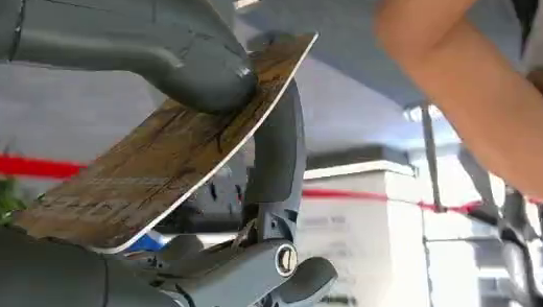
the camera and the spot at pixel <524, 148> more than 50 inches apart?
no

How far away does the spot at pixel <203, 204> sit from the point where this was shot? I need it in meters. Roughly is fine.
1.09 meters

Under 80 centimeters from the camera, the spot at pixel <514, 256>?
no

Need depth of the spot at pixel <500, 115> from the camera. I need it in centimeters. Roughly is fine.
59 centimeters

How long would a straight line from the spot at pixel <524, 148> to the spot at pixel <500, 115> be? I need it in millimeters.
57 millimeters

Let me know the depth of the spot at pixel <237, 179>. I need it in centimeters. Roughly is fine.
118 centimeters

